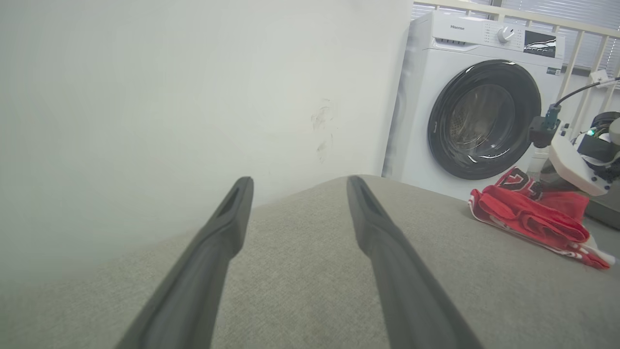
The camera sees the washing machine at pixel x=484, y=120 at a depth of ninety-seven centimetres.
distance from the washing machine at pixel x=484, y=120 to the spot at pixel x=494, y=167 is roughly twenty centimetres
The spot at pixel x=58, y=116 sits thirty-one centimetres from the camera.
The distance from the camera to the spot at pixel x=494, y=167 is ninety-six centimetres.
